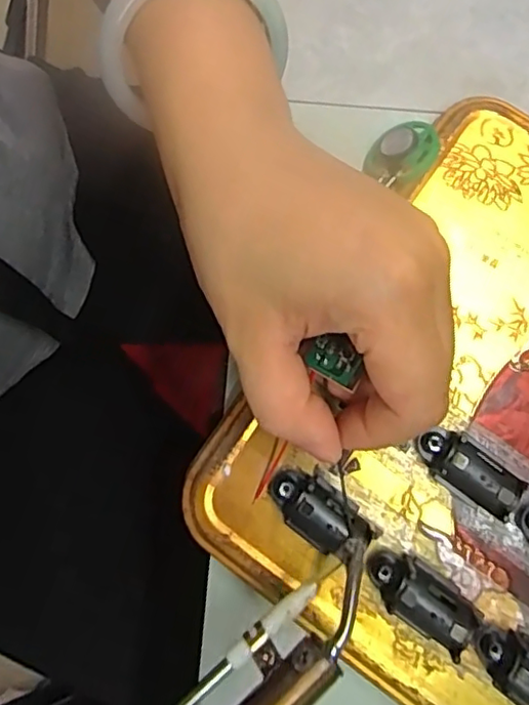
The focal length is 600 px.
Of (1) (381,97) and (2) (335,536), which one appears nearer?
(2) (335,536)

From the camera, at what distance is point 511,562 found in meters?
0.21

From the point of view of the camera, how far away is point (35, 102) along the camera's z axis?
0.36 meters

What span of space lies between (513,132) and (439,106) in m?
0.03

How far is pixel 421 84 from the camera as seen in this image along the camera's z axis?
0.23 meters

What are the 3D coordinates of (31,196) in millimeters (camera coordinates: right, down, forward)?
(-134, -92, 347)

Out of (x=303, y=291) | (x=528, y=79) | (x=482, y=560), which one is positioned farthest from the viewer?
(x=528, y=79)

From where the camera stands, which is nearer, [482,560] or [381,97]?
[482,560]

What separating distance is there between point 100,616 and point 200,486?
7.26 inches

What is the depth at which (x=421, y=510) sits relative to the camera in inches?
8.21

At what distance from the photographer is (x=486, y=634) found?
202mm

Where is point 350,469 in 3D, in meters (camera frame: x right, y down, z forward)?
(0.029, 0.037, 0.210)

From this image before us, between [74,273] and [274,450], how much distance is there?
23.7 cm

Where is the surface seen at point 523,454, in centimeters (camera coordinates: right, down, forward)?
(8.7, 3.3, 20.7)

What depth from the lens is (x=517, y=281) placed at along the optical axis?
0.21 m

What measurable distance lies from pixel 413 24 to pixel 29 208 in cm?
23.4

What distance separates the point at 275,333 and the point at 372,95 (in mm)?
122

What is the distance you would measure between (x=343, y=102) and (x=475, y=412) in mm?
129

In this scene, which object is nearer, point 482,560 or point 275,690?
point 275,690

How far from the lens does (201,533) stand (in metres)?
0.21

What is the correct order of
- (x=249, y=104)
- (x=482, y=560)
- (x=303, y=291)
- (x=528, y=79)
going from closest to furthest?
(x=303, y=291) → (x=249, y=104) → (x=482, y=560) → (x=528, y=79)

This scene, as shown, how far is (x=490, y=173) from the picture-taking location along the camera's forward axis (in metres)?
0.21

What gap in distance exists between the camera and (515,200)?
0.21 metres
